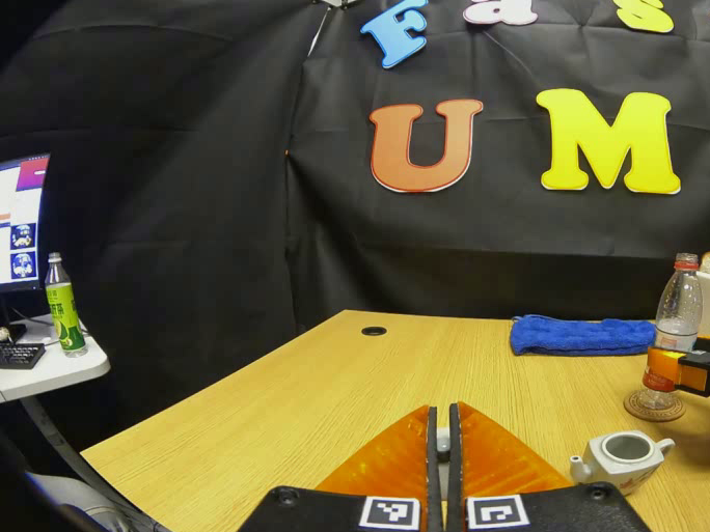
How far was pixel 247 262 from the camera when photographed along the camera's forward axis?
82.9 centimetres

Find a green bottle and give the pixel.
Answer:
(60, 308)

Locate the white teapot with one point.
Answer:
[623, 457]

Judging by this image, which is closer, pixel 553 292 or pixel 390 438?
pixel 390 438

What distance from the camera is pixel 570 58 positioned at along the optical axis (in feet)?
1.836

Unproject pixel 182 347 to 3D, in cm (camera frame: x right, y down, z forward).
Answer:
(-42.8, 21.0, 70.0)

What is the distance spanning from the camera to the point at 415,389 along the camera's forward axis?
0.414 meters

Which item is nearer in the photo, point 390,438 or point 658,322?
point 390,438

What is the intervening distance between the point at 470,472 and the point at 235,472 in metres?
0.258

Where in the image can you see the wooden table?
[325, 401]

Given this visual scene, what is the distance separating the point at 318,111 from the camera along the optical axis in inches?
35.39

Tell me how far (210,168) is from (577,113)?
0.885 meters

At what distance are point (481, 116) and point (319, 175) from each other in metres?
0.465

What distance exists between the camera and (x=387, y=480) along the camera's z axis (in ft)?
0.275

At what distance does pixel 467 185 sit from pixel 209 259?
0.646 metres

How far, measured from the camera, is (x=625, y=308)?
549 mm

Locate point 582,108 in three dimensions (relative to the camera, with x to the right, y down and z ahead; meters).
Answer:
(0.503, -0.440, 0.563)

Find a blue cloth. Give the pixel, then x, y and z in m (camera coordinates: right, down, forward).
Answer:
[582,334], at (0.408, 0.146, 0.488)

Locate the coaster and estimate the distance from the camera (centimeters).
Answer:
[654, 404], 24.0 centimeters

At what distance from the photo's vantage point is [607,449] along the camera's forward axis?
0.164 meters

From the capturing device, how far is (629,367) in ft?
1.198

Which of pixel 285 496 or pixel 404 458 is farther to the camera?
pixel 404 458
